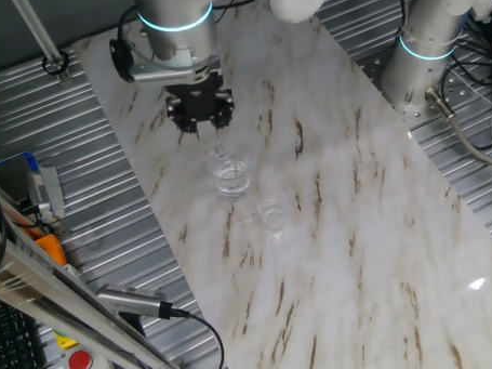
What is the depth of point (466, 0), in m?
0.945
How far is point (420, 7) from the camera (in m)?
0.989
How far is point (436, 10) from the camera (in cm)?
96.5
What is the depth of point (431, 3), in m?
0.960
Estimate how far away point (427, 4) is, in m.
0.970
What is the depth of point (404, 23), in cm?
105.8
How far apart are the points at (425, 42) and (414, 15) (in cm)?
6.3
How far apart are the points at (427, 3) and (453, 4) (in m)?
0.051
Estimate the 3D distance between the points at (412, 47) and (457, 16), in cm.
11.9
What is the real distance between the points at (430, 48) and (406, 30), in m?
0.065
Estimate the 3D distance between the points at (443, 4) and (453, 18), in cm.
5.1
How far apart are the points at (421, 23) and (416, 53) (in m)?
0.082
